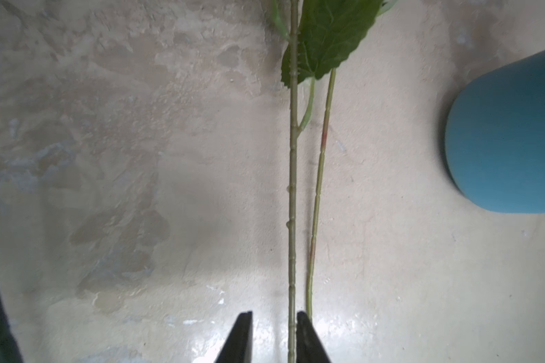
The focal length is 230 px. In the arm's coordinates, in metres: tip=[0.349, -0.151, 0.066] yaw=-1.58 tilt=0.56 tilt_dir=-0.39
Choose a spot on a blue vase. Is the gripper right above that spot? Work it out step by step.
Blue vase: at (529, 131)
Spot straight below the gripper: (251, 285)
Offset right in the image ≈ 0.144 m
Offset up in the image ≈ 0.084 m
Image right, in the arm's axes = (cos(yaw), sin(yaw)) = (cos(-1.58), sin(-1.58)) = (-0.009, -1.000)
Image up, in the arm's axes = (-sin(yaw), cos(yaw)) = (1.000, -0.009)
Move = offset right × image right + offset up × image up = 0.144 × (-0.009, -1.000) + 0.084 × (1.000, -0.009) = (0.083, -0.145) m
Target = tip + move = (0.349, -0.151) + (0.083, -0.145) = (0.432, -0.296) m
Length of the move = √(0.083² + (-0.145)²) = 0.167 m
Lined up (within 0.02 m)? 0.167 ≥ 0.02, so no
